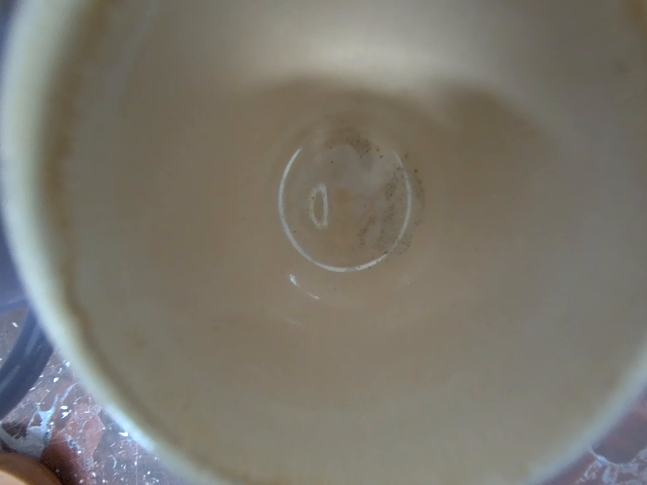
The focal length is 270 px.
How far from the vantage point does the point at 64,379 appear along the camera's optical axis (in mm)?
154

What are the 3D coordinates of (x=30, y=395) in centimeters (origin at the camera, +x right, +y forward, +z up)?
(-16.4, 15.7, -8.0)

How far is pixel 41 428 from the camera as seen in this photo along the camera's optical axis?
6.31 inches

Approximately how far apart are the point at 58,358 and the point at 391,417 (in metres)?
0.185

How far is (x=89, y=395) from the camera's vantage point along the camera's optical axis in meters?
0.155

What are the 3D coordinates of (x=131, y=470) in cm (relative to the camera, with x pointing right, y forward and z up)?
(-11.2, 16.2, -12.4)

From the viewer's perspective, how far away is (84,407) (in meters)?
0.156

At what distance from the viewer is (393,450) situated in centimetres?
5.8

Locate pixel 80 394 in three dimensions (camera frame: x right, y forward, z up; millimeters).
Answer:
(-134, 155, -79)

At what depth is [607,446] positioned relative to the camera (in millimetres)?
143

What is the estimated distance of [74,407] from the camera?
157 mm

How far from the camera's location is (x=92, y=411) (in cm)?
15.6

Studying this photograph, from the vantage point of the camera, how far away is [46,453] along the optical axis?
0.534 feet
